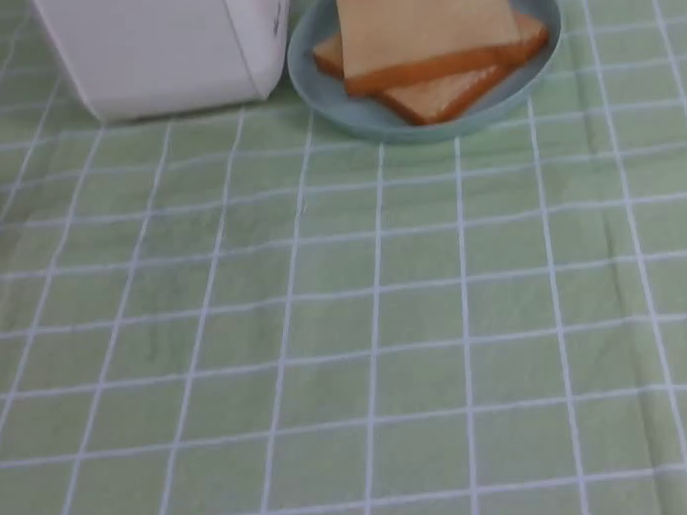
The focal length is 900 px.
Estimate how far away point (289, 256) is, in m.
0.521
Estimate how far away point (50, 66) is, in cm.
69.0
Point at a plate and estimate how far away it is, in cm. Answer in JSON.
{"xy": [353, 114], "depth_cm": 59.3}
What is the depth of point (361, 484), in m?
0.416
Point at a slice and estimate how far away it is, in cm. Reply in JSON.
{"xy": [425, 7], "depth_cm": 61.1}
